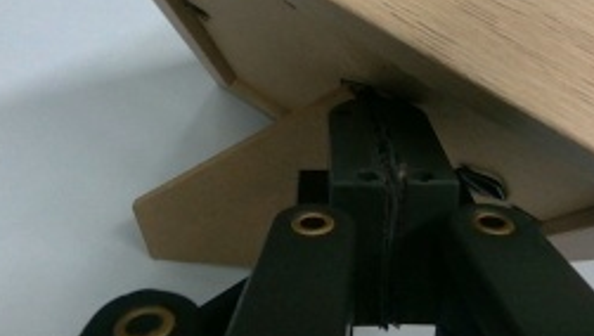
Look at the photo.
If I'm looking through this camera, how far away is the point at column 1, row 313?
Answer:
0.148 metres
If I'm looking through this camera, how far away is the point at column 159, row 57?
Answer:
0.200 metres
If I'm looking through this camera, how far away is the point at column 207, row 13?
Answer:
0.140 metres
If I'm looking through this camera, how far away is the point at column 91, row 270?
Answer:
0.157 metres
